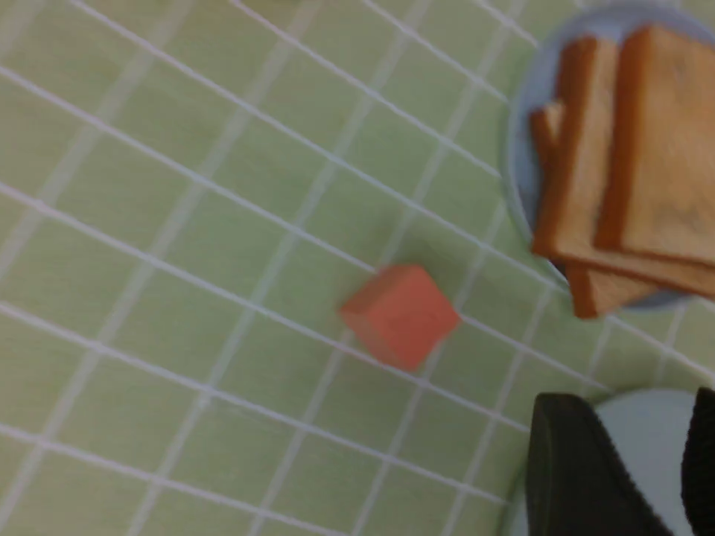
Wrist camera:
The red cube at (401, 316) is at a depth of 294 mm.
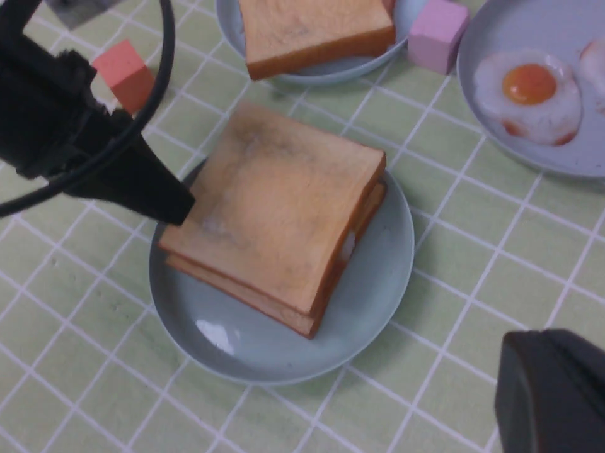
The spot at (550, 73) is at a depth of 426 mm.
